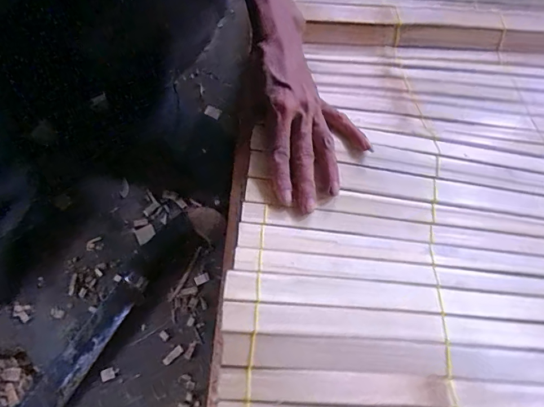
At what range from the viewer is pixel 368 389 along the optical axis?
312 mm

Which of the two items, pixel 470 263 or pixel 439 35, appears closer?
pixel 470 263

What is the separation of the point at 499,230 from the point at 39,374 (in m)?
0.526

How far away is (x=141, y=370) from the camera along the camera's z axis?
45.3cm

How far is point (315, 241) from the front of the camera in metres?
0.363

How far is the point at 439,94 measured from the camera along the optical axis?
0.495m

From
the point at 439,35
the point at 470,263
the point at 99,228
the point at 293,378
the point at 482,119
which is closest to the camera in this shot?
the point at 293,378

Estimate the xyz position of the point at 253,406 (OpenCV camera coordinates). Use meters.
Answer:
(-0.014, 0.154, 0.302)

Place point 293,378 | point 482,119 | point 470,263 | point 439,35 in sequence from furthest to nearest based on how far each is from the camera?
point 439,35 > point 482,119 > point 470,263 > point 293,378

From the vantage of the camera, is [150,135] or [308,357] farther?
[150,135]

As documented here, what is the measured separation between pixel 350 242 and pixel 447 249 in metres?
0.095

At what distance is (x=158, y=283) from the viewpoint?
490 mm

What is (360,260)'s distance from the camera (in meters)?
0.361

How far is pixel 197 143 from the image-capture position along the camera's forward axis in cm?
57.5

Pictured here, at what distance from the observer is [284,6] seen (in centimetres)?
39.0

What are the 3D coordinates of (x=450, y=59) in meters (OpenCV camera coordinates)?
(0.236, -0.191, 0.536)

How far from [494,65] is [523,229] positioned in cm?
25.4

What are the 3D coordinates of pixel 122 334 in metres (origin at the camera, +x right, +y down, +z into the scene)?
(-0.177, 0.155, 0.466)

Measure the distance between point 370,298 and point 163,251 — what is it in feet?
0.920

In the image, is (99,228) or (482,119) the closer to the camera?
(482,119)

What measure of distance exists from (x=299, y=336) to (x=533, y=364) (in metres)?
0.193

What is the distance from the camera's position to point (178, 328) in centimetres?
47.3

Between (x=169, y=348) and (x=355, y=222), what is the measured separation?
0.864 feet
